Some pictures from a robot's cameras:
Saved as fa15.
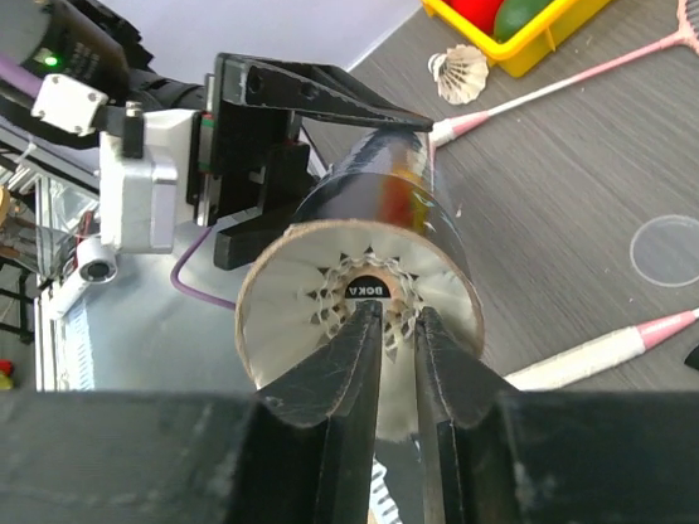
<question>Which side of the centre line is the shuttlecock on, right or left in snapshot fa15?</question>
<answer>Right.</answer>
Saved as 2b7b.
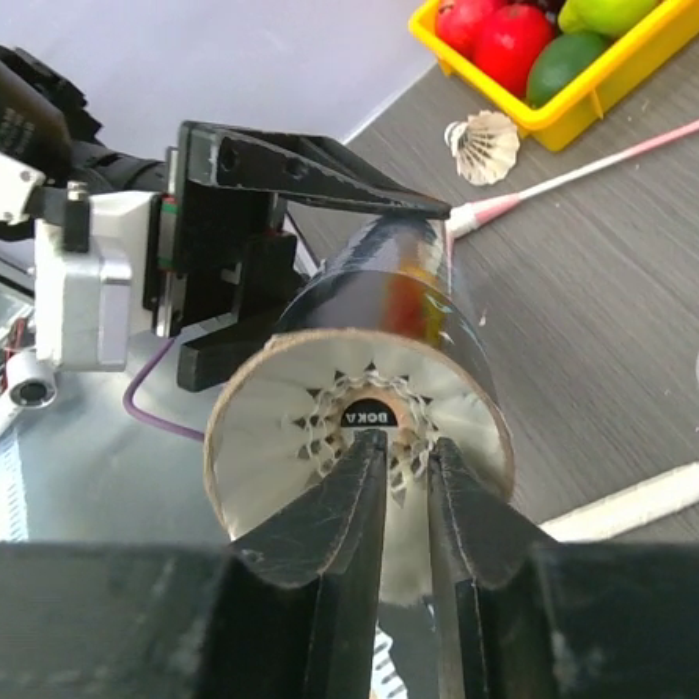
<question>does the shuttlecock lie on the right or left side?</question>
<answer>Right.</answer>
